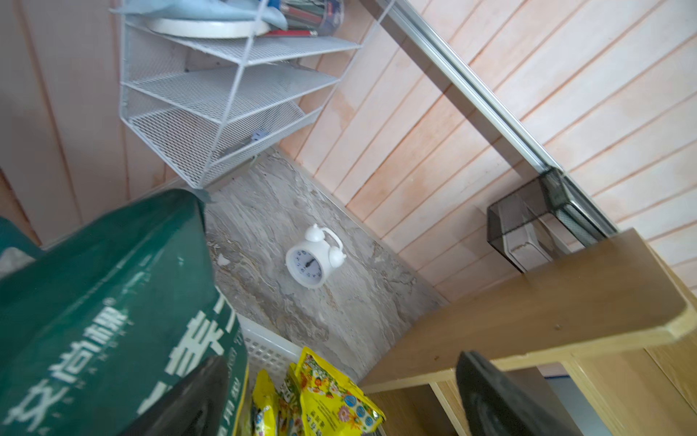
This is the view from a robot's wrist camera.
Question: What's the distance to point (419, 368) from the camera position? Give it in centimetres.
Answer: Somewhere near 33.0cm.

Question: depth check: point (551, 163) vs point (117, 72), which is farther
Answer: Point (551, 163), by depth.

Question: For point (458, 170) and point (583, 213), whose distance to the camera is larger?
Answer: It's point (458, 170).

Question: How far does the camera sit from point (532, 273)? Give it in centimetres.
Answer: About 39.3cm from the camera.

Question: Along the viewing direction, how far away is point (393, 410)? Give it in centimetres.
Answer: 41.1cm or so.

